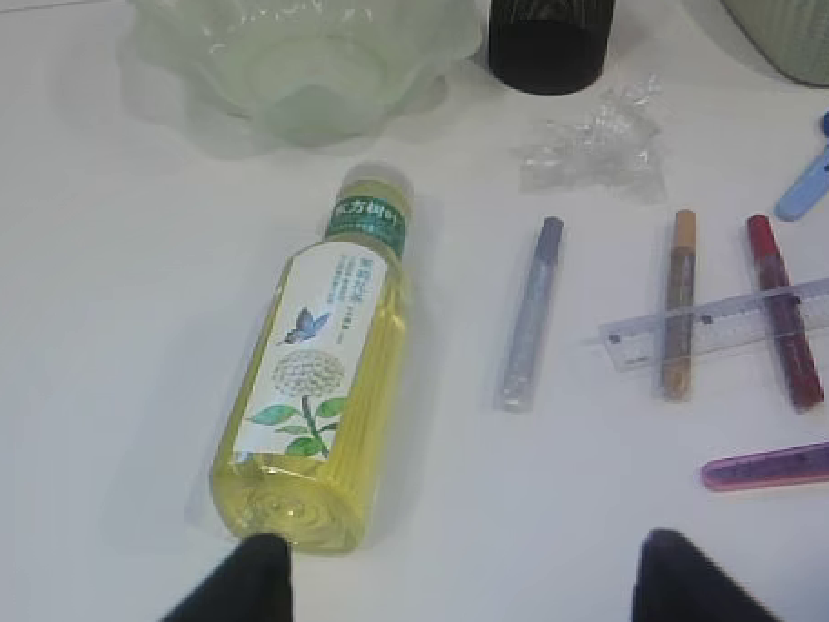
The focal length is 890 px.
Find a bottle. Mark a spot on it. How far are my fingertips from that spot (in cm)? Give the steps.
Where the fingertips would meet: at (462, 593), depth ≈ 12.0 cm
Bottle: at (297, 459), depth ≈ 34.3 cm
Forward = object depth − fingertip depth = 34.3 − 12.0 = 22.3 cm
Right of the fingertips ≈ -5.9 cm
Down from the fingertips ≈ 0.7 cm
Straight-line distance = √(forward² + right² + down²) = √(22.3² + (-5.9)² + 0.7²) = 23.1 cm
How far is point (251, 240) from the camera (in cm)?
50.4
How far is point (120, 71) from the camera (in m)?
0.602
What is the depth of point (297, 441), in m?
0.348
